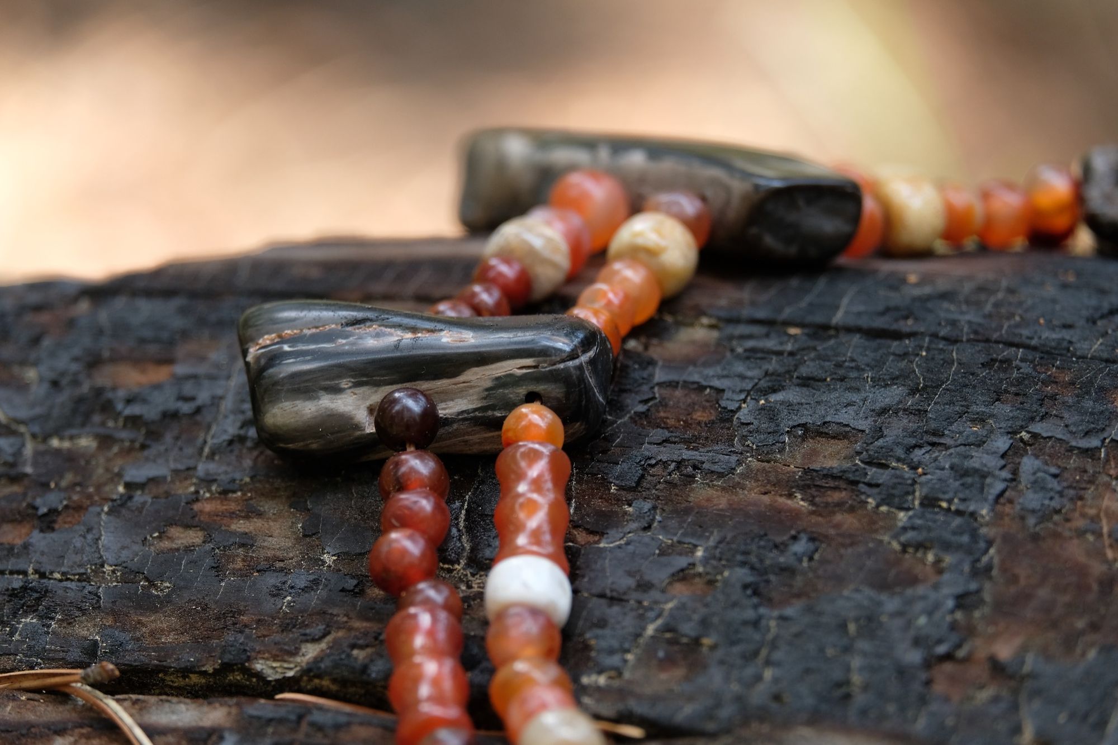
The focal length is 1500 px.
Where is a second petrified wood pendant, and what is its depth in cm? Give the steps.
Position in the image: (417, 351)
Edge pixels: (249, 375), (611, 368)
Size in pixels = √((611 − 249)² + (375 − 368)²) = 362 px
Real size ≈ 3.3 cm
Distance from the camera = focal length × real size ÷ size in pixels = 1500 × 3.3 ÷ 362 = 13.7 cm
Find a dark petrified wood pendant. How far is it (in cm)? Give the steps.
Position in the image: (647, 166)
Edge pixels: (466, 159), (858, 213)
Size in pixels = √((858 − 466)² + (213 − 159)²) = 396 px
Real size ≈ 4.5 cm
Distance from the camera = focal length × real size ÷ size in pixels = 1500 × 4.5 ÷ 396 = 17.0 cm
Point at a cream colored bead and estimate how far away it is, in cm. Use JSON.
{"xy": [657, 248], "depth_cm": 15.7}
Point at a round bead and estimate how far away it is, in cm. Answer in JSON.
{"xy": [527, 587], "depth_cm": 12.0}
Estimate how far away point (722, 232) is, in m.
0.166
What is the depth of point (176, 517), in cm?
14.0
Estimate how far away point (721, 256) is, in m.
0.171
